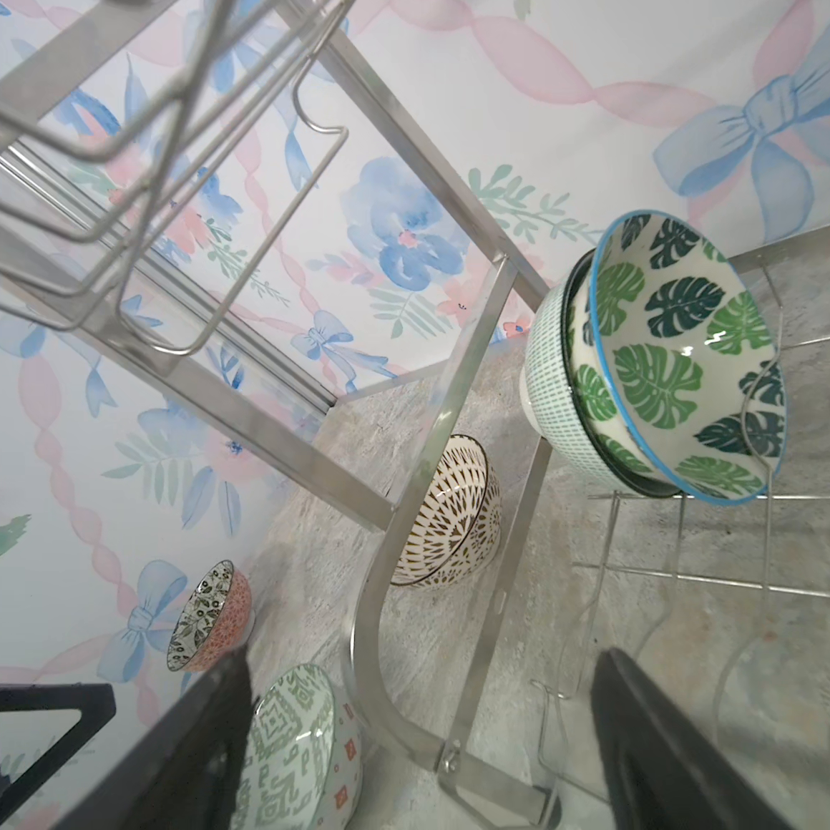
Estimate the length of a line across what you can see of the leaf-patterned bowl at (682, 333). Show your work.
True size: about 12.2 cm
Opposite edges: (618, 219), (756, 495)
Apparent size = sqrt((756 - 618)^2 + (495 - 219)^2) = 309 px
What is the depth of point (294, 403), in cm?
83.1
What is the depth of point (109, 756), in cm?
59.7
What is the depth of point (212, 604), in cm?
59.7
